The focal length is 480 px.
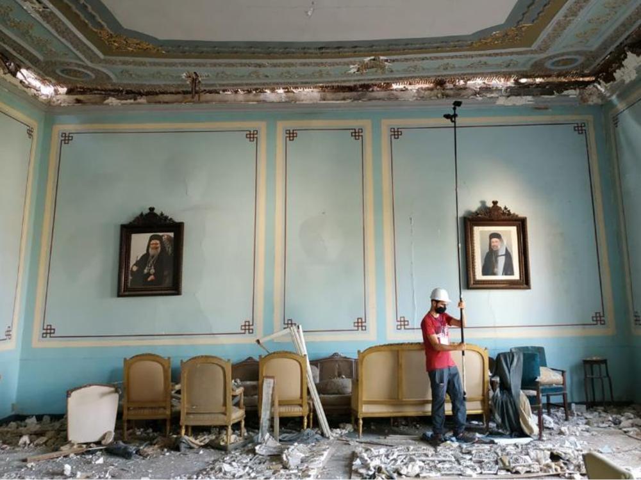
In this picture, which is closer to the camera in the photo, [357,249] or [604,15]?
[604,15]

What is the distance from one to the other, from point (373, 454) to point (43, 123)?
5078mm

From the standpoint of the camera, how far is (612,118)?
545cm

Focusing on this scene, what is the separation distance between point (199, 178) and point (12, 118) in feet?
6.66

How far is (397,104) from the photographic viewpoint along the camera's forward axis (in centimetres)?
555

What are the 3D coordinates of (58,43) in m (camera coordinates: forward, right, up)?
(4.53, -2.49, 1.87)

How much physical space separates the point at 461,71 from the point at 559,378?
3275 millimetres

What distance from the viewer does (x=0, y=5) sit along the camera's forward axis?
3957 mm

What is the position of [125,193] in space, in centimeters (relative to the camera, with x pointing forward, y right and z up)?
(546, -223, 53)

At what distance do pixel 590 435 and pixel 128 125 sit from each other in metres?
5.73

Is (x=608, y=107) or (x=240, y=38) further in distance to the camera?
(x=608, y=107)

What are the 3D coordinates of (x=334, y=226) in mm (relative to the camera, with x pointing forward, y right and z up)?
(5398, 156, 156)

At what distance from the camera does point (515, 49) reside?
476 centimetres

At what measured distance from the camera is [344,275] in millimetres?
5312

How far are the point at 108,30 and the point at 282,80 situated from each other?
1.80 metres

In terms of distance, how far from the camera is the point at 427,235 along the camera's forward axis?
5379 millimetres

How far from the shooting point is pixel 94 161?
217 inches

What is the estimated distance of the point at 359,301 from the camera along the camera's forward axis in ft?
17.3

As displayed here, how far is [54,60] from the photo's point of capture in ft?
15.9

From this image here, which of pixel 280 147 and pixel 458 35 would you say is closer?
pixel 458 35

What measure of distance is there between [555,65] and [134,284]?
16.9 ft
